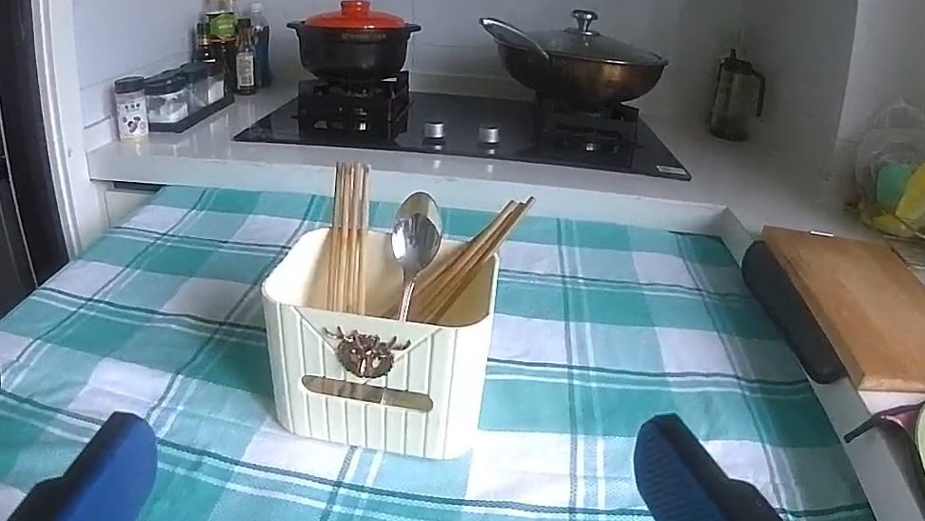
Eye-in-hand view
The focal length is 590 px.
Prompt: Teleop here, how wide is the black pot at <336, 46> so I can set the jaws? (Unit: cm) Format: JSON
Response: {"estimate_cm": 20.6}

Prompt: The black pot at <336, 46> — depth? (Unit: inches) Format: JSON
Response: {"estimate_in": 39.8}

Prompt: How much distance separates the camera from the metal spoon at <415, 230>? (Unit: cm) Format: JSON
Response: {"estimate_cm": 47.5}

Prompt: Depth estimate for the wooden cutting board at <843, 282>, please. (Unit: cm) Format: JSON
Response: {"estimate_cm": 51.2}

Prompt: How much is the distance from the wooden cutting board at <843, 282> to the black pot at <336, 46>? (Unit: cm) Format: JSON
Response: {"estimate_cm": 88.1}

